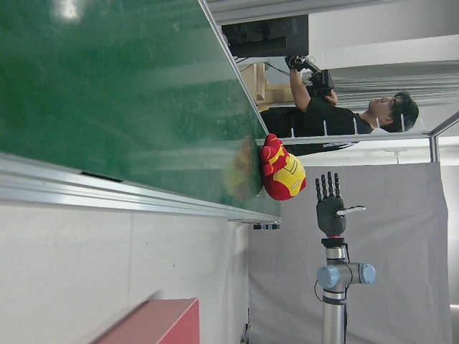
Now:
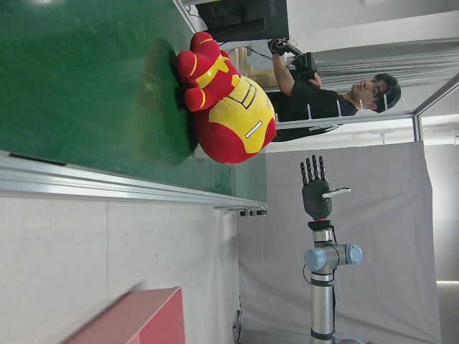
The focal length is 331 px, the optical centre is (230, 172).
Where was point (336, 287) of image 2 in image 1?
[347, 306]
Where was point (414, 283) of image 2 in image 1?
[427, 306]
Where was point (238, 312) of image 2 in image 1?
[246, 325]
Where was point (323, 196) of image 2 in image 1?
[338, 213]
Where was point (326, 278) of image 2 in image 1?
[338, 296]
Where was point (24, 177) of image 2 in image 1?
[91, 194]
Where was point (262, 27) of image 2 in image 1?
[283, 45]
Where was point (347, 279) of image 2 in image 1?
[358, 298]
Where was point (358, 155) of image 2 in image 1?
[374, 174]
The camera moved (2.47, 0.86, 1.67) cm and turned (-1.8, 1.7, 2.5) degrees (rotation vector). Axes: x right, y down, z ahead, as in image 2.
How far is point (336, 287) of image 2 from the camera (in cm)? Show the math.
In image 1: (347, 306)
Lens distortion: small
Without the rotation = (347, 306) rotated by (1.8, -1.7, -2.5) degrees = (340, 288)
Parallax in x = 340 - 336 = 4 px, too small to triangulate
Depth by eye ~ 159.4 cm
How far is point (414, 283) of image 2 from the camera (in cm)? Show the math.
In image 1: (427, 306)
Lens distortion: small
Without the rotation = (427, 306) rotated by (1.8, -1.7, -2.5) degrees = (417, 284)
Parallax in x = 417 - 414 = 3 px, too small to triangulate
Depth by eye ~ 152.0 cm
